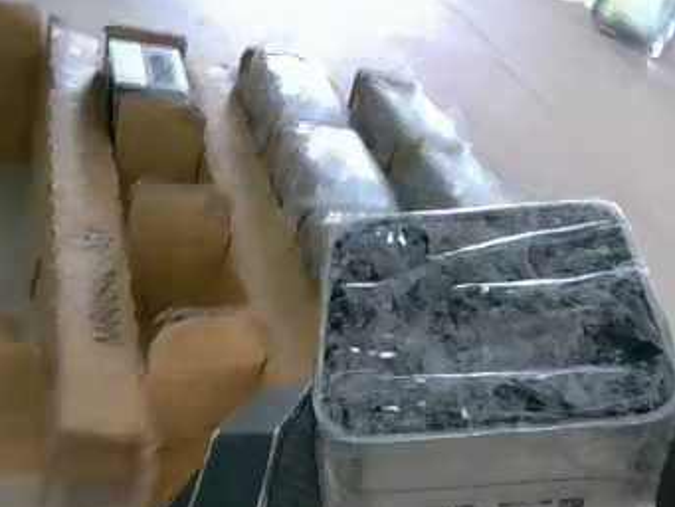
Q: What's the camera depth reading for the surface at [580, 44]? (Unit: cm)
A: 63.4
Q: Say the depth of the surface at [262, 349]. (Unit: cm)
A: 17.4
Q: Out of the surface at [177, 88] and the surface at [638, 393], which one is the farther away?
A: surface at [177, 88]
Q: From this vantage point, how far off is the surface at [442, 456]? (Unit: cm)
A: 8.6
